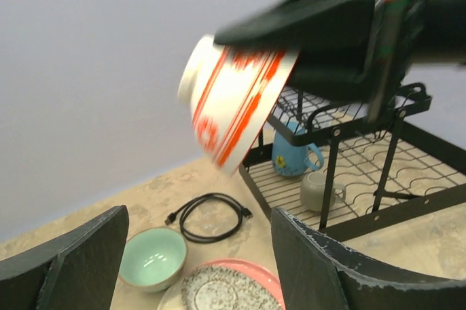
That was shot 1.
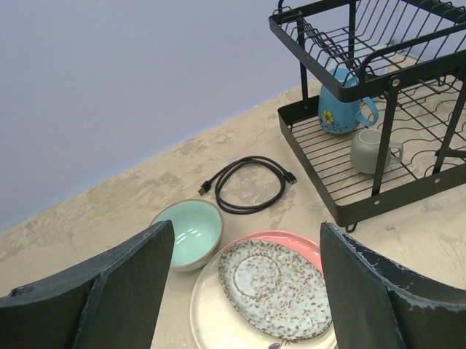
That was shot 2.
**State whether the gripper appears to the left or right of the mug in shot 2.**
left

